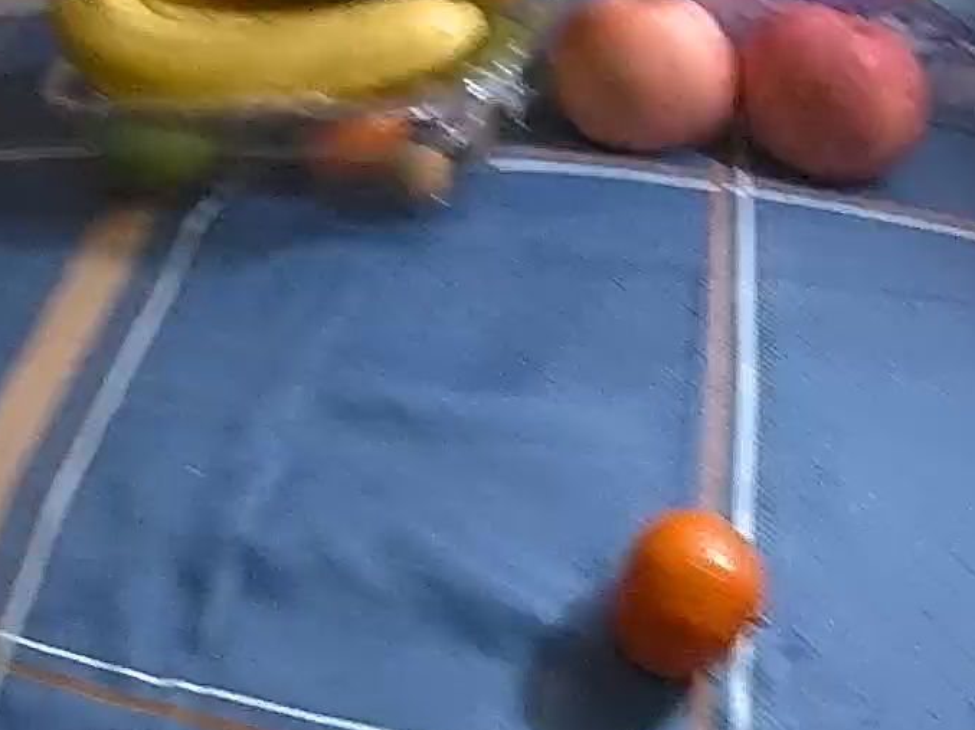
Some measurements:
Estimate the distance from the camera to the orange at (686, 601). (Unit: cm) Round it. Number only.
19

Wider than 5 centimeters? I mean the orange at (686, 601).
no

